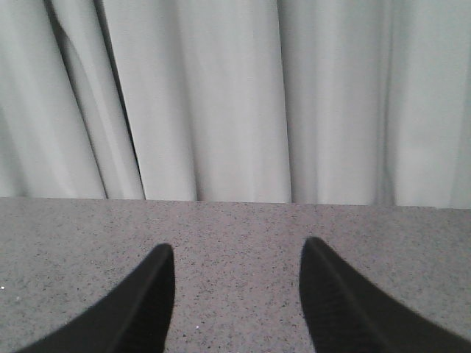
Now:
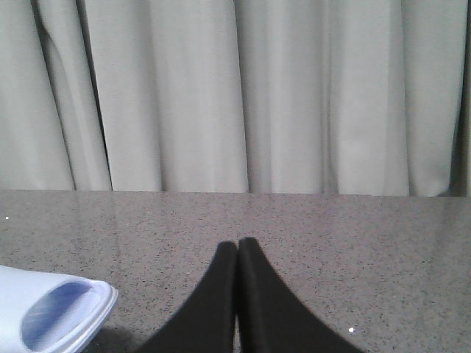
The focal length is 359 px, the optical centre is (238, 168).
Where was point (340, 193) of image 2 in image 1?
[397, 204]
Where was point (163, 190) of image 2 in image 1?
[199, 200]
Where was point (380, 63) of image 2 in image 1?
[457, 57]
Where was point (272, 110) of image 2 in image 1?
[321, 113]
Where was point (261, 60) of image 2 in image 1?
[309, 55]
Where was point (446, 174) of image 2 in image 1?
out of view
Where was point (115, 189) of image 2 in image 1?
[147, 197]
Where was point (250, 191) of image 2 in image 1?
[294, 201]
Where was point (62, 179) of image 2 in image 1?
[92, 188]
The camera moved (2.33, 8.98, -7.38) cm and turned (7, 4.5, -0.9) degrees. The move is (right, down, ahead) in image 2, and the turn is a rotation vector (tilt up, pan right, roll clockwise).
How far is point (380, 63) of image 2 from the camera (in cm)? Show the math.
Same point in image 1: (457, 57)
Lens distortion: small
With the camera's turn undone = (457, 57) rotated by (-7, -4.5, 0.9) degrees = (416, 110)
Shift in y = 110 - 63 = 47 px
Pixels from centre = 110 - 168 = -58 px
Depth = (focal length × move down - pixels from centre × move ahead) / shift = (359 × 8.98 - (-58) × (-7.38)) / 47 = (3223.82 - 428.04) / 47 = 2795.78 / 47 = 59.5 cm
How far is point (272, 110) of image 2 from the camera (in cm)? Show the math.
Same point in image 1: (321, 113)
Lens distortion: small
With the camera's turn undone = (321, 113) rotated by (-7, -4.5, 0.9) degrees = (291, 159)
Shift in y = 159 - 110 = 49 px
Pixels from centre = 159 - 168 = -9 px
Depth = (focal length × move down - pixels from centre × move ahead) / shift = (359 × 8.98 - (-9) × (-7.38)) / 49 = (3223.82 - 66.42) / 49 = 3157.4 / 49 = 64.4 cm
